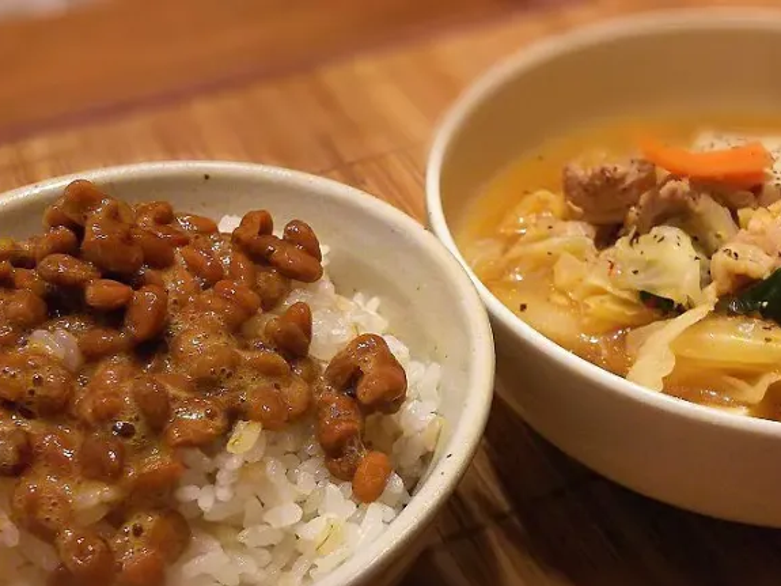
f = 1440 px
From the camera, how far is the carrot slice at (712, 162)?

It's 33.7 cm away.

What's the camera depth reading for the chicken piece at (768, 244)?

30.8 cm or so.

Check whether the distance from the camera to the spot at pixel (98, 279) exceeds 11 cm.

Yes

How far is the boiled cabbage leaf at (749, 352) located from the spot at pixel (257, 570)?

Around 11.0 cm.

